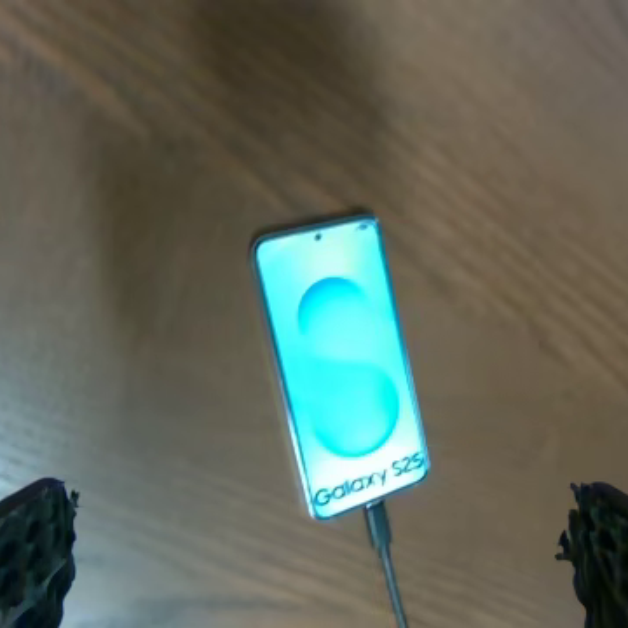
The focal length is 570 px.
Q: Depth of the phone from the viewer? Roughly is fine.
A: 287 millimeters
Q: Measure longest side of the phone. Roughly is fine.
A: 146 millimeters
